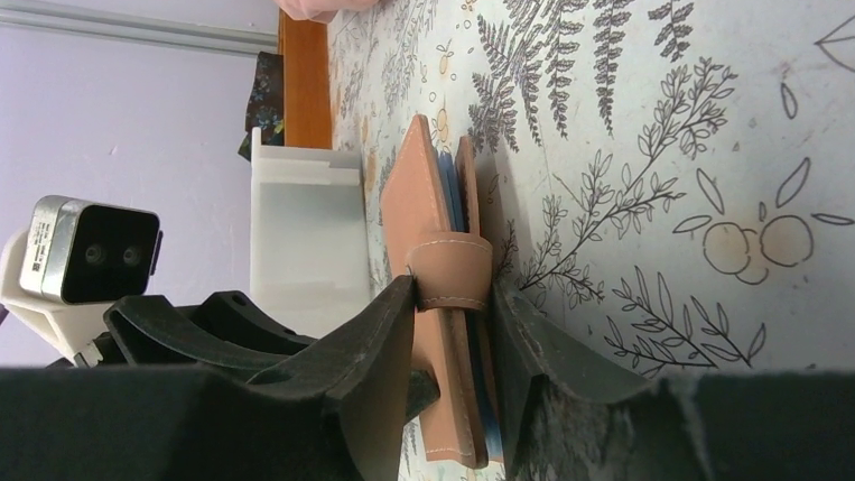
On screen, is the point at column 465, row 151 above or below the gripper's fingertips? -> Above
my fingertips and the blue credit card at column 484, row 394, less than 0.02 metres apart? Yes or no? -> No
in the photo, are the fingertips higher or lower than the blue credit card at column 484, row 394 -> Higher
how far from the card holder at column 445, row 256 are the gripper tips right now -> About 1.7 centimetres
